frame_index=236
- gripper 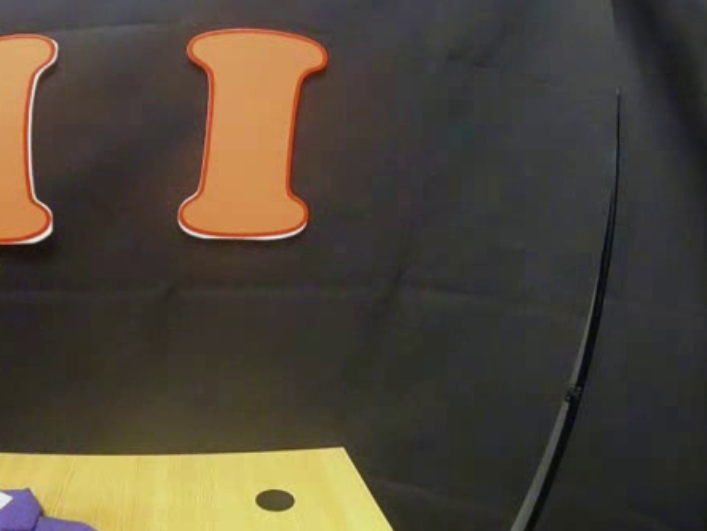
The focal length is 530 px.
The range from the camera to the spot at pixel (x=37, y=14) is 468 millimeters.
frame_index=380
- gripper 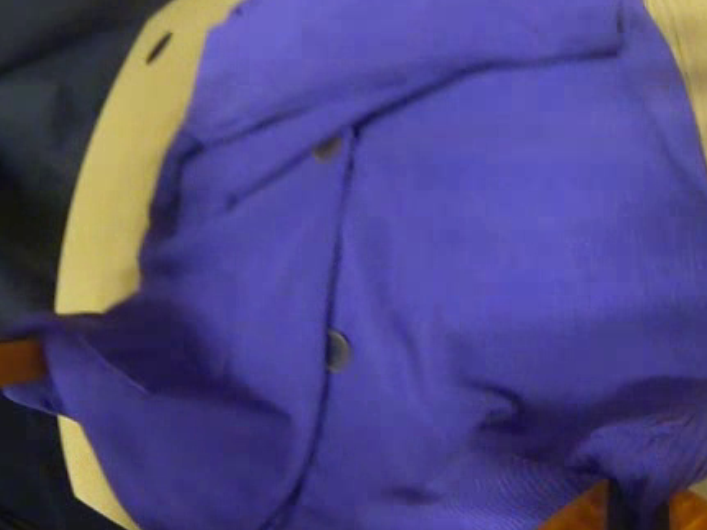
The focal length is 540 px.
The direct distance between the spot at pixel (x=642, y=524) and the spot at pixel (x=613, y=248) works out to 117 millimeters.
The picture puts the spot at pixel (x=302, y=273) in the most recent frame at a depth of 270 millimeters.
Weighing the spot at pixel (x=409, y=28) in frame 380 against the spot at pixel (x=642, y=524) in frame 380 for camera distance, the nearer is the spot at pixel (x=642, y=524) in frame 380.
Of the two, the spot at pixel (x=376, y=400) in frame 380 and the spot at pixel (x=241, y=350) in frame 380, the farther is the spot at pixel (x=241, y=350) in frame 380.
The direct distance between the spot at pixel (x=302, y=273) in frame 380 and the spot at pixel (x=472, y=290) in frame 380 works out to 96 millimeters.
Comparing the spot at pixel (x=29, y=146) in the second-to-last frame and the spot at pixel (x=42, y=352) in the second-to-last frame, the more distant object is the spot at pixel (x=42, y=352) in the second-to-last frame.
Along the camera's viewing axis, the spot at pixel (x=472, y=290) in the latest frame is 212 millimeters out.
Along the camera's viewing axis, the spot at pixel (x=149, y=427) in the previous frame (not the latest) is 682 millimeters out.
